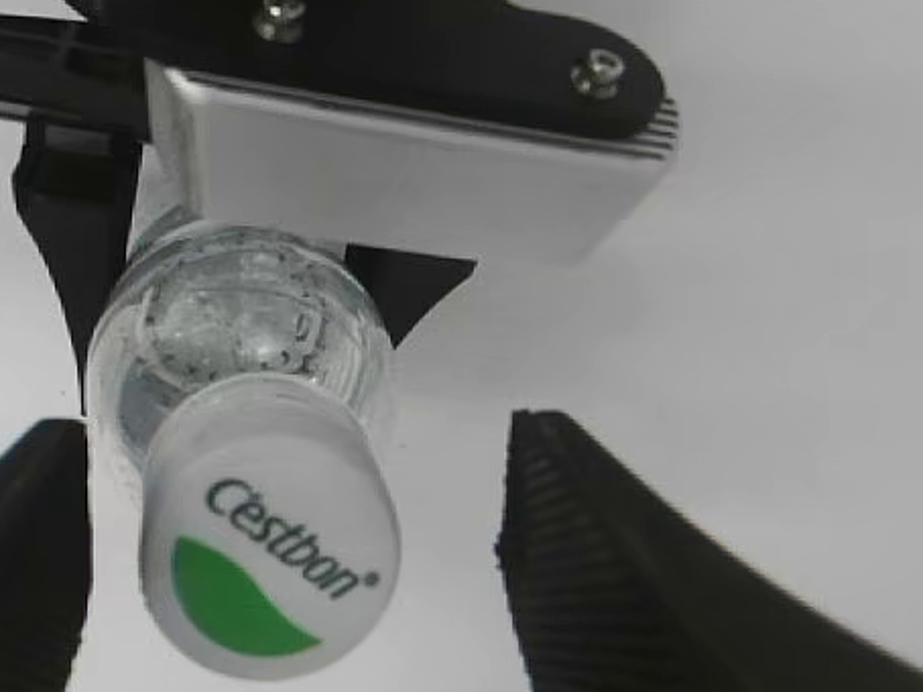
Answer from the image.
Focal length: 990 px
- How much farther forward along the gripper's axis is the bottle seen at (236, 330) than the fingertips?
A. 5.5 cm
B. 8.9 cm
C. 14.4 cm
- A.
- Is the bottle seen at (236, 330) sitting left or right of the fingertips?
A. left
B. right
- A.
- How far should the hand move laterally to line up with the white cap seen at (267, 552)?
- left by 0.4 cm
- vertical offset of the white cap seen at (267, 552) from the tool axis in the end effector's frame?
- down by 0.2 cm
